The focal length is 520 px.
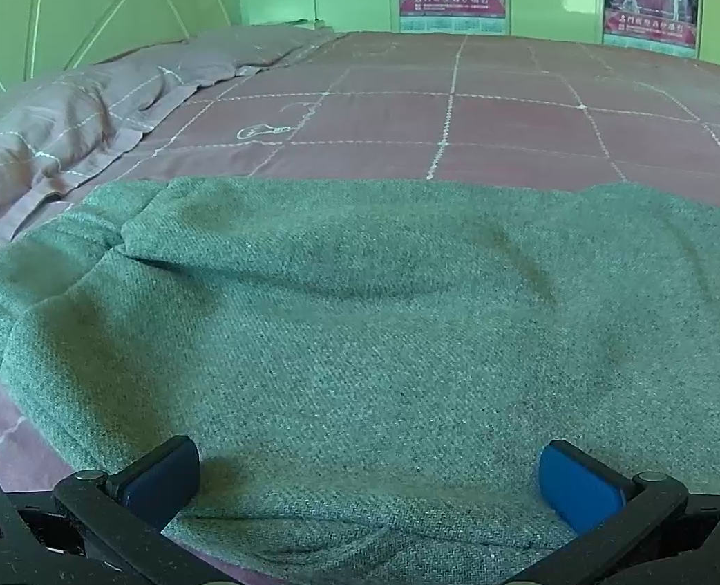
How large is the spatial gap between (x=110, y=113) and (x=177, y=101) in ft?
0.317

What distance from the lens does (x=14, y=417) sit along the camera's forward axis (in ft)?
0.573

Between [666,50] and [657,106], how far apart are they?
143.0 cm

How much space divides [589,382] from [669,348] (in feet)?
0.150

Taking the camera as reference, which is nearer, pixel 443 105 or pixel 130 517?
pixel 130 517

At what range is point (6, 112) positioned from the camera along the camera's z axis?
0.521m

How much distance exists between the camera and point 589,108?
20.32 inches

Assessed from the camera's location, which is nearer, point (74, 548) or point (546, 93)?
point (74, 548)

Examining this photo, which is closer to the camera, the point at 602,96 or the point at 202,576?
the point at 202,576

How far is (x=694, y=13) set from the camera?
56.00 inches

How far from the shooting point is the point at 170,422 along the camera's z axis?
6.12 inches

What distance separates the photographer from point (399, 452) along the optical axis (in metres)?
0.148

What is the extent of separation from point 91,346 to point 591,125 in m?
0.490

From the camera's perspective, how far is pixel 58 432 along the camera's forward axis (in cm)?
13.7

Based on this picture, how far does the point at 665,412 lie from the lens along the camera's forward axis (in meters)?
0.151

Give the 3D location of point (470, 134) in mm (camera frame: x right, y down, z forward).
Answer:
(98, -143, 444)

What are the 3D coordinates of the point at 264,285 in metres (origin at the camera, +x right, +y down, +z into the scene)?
(-0.040, -0.003, 0.215)
